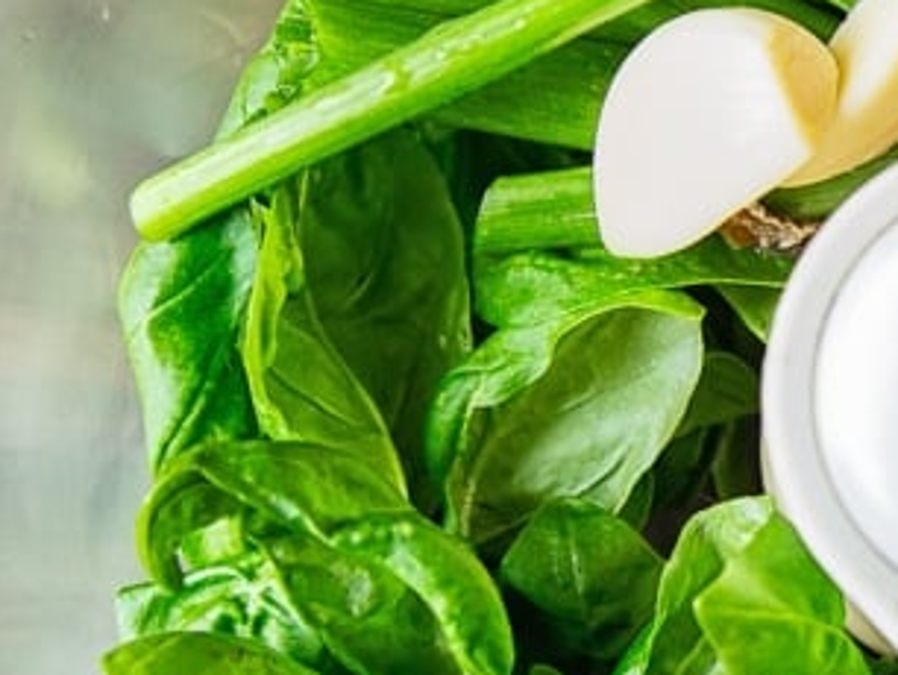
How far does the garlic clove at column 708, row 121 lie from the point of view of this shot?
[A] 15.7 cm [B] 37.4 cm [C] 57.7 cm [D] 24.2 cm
B

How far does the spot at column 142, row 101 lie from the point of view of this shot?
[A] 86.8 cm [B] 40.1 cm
B

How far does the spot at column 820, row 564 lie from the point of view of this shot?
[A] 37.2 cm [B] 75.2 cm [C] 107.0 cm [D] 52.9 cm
A

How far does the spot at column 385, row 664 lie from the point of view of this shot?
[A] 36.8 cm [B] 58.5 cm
A

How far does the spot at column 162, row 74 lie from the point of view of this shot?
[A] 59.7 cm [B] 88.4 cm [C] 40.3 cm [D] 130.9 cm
C

